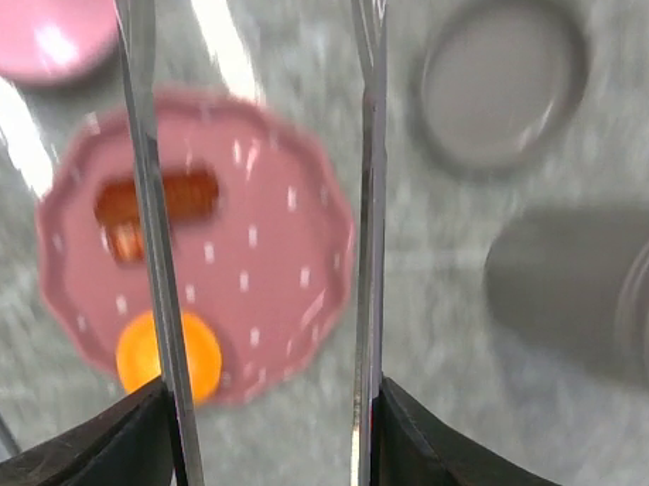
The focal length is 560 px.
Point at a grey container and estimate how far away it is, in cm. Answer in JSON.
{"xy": [624, 288], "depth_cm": 26.3}
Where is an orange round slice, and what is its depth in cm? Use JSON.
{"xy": [136, 349], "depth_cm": 33.9}
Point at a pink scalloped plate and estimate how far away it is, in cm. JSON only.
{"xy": [38, 31], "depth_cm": 31.4}
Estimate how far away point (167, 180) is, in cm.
33.5
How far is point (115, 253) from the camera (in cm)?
33.4
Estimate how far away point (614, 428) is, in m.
0.44
